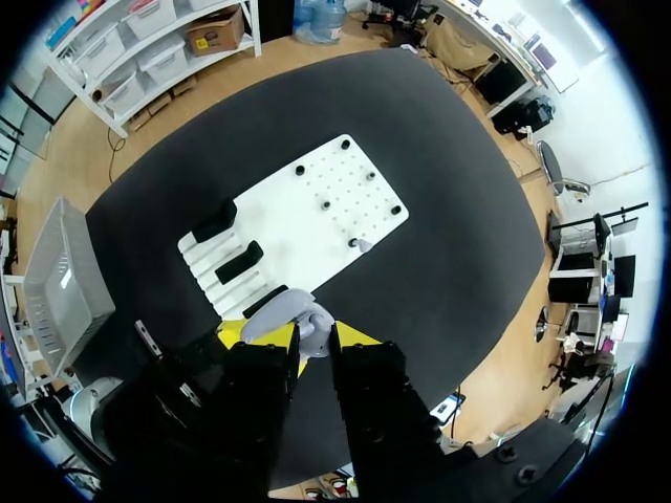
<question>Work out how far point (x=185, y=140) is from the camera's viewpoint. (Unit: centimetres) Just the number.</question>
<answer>28.3</answer>
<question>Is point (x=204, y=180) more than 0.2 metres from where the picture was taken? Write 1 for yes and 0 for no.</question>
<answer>1</answer>
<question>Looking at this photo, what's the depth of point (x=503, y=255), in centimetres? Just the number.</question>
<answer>34.0</answer>
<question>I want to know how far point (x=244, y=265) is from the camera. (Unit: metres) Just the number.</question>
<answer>0.251</answer>
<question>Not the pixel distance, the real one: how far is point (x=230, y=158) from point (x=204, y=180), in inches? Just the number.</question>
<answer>1.9</answer>
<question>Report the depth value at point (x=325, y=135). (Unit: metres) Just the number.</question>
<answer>0.312</answer>
